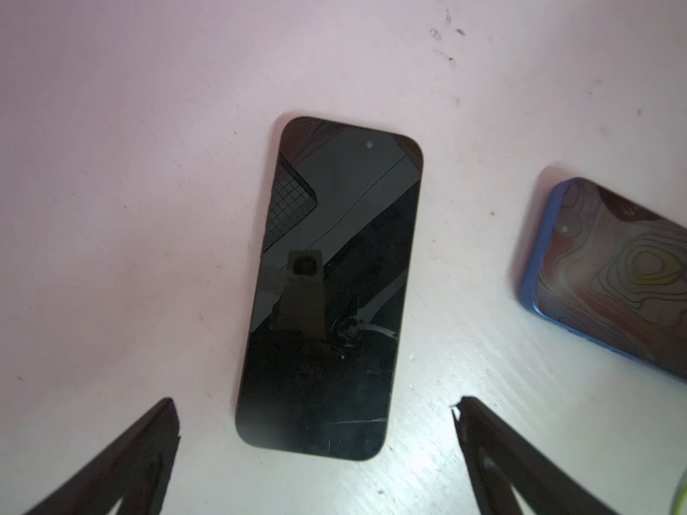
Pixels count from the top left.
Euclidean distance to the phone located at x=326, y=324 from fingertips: 0.048 m.
